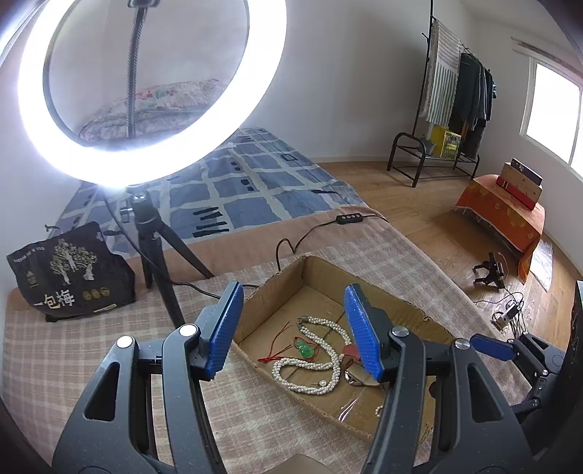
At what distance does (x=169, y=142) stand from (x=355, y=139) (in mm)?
1834

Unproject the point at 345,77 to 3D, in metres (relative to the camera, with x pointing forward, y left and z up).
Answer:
(1.348, -0.395, 1.131)

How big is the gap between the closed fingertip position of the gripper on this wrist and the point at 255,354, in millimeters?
177

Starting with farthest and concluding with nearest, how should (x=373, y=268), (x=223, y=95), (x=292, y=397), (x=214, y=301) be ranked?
(x=373, y=268)
(x=214, y=301)
(x=292, y=397)
(x=223, y=95)

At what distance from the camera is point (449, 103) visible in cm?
138.7

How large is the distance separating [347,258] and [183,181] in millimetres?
566

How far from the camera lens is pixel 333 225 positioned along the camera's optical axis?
19.38 inches

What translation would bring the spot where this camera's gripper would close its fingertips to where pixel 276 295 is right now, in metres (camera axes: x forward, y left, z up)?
(0.168, 0.022, -0.054)

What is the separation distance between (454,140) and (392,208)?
120.8cm

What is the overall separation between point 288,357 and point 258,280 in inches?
5.56

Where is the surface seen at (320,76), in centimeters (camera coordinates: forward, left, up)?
(129.1, -19.1, 106.6)

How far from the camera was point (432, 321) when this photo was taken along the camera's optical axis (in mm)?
235

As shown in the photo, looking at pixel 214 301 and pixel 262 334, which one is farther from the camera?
pixel 214 301

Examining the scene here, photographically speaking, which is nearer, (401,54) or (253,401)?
(253,401)

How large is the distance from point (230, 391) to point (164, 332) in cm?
12.7

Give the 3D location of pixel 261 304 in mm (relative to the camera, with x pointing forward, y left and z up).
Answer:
(277, 40, -96)

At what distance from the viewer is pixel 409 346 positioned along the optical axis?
0.065 m

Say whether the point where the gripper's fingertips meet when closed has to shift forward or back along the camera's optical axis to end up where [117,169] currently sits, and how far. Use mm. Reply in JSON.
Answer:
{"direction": "forward", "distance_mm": 22}

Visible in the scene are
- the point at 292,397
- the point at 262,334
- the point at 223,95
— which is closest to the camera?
the point at 223,95

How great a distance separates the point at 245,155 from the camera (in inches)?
33.99

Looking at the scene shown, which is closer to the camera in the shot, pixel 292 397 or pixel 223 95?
pixel 223 95

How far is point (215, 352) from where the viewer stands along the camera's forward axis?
0.067 m

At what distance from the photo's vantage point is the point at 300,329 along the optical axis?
0.922 feet

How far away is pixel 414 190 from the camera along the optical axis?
1.532 meters

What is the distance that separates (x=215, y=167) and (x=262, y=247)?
18.69 inches

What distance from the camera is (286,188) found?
657 millimetres

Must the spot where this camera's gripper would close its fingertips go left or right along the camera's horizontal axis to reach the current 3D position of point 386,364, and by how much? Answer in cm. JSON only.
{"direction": "right", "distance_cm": 3.3}
